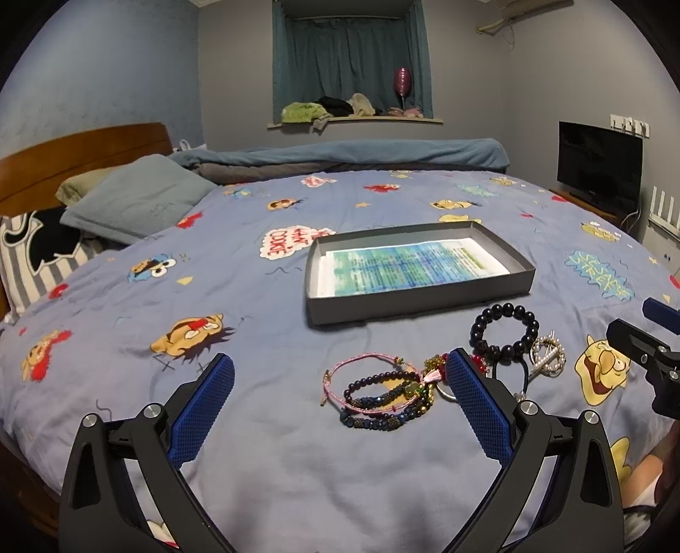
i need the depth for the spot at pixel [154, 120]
Around 1210 mm.
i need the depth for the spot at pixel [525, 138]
Around 1601 mm.
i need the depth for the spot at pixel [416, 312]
Around 291 mm.
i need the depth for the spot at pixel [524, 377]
Around 186 mm.
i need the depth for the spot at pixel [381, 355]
Around 239 mm.
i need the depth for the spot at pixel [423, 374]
Around 218 mm.
